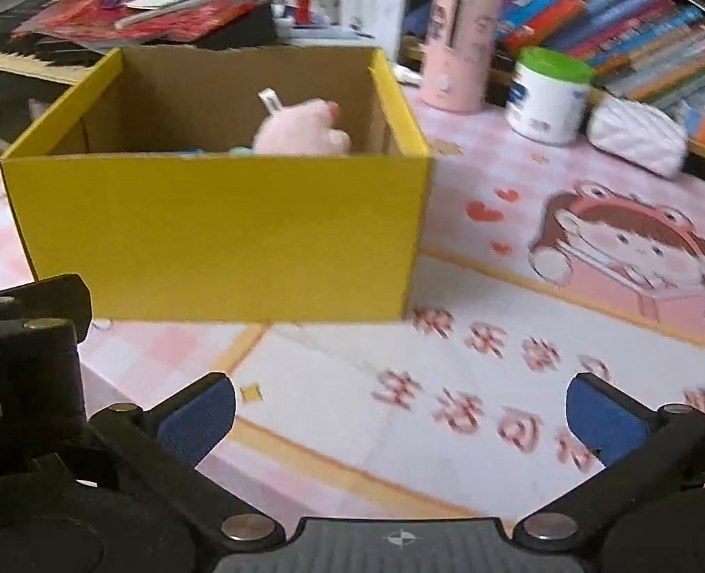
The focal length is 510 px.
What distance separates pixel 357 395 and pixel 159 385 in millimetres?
114

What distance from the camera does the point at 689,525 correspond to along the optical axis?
50mm

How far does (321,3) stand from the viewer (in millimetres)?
867

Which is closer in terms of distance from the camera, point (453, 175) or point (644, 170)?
point (453, 175)

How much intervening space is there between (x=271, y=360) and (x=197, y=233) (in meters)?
0.086

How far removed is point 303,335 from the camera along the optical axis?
0.319m

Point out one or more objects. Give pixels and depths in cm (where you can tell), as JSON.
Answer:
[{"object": "pink cylinder", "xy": [462, 45], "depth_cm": 55.9}, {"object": "pink checked tablecloth", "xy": [555, 418]}, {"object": "pink plush toy", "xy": [303, 128], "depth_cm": 37.6}, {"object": "green lid", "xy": [555, 65], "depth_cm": 52.5}, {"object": "yellow cardboard box", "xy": [217, 232], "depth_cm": 27.4}, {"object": "quilted white pouch", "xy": [641, 135], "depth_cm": 52.7}]

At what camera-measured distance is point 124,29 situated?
64.5 cm

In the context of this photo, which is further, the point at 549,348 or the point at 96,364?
the point at 549,348

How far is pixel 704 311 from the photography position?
36.2 centimetres

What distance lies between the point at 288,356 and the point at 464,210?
222mm

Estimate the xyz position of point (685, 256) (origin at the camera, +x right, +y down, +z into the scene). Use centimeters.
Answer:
(32.0, -2.5, 42.2)

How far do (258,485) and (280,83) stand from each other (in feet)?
1.082

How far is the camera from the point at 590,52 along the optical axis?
63.1cm

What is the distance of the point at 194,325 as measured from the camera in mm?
317

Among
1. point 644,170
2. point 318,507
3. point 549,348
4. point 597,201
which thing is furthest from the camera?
point 644,170

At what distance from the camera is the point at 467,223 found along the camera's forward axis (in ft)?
1.410

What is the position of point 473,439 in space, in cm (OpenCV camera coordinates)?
(6.5, 8.5, 26.9)
